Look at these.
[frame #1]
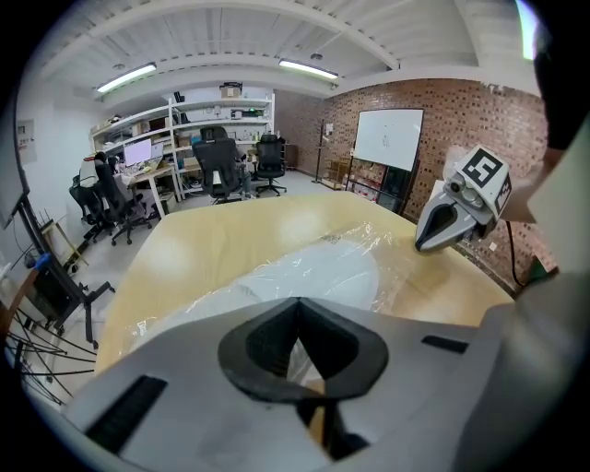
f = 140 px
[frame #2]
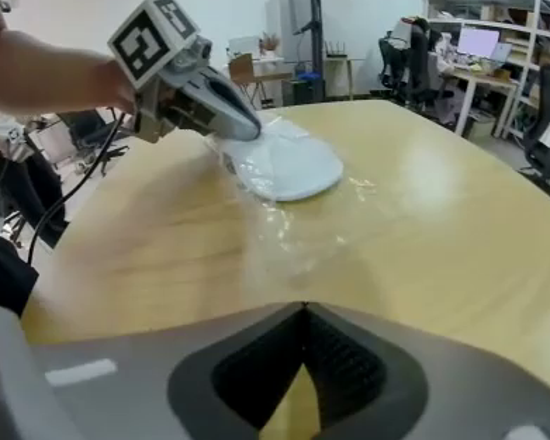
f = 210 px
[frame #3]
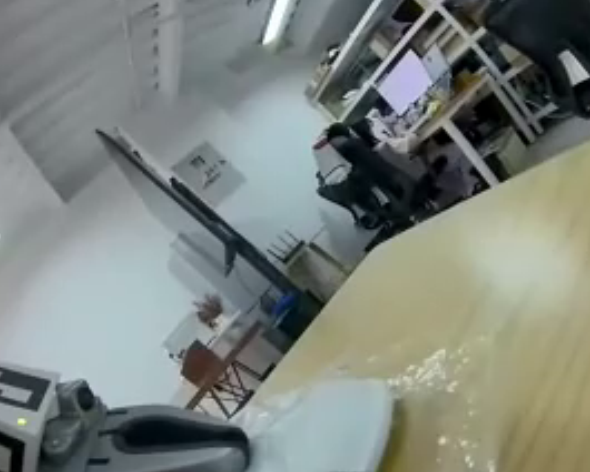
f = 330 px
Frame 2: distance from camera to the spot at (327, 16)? 6.4 ft.
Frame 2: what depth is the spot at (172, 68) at 0.6 ft.
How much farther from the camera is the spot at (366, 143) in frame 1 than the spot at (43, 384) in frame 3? 5.8 ft.
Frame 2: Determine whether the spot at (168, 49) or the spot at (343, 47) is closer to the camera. The spot at (168, 49).
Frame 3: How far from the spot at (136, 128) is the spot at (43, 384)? 11.6 ft.
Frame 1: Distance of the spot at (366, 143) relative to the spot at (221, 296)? 8.9 ft.
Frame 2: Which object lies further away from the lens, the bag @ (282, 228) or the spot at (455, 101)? The spot at (455, 101).
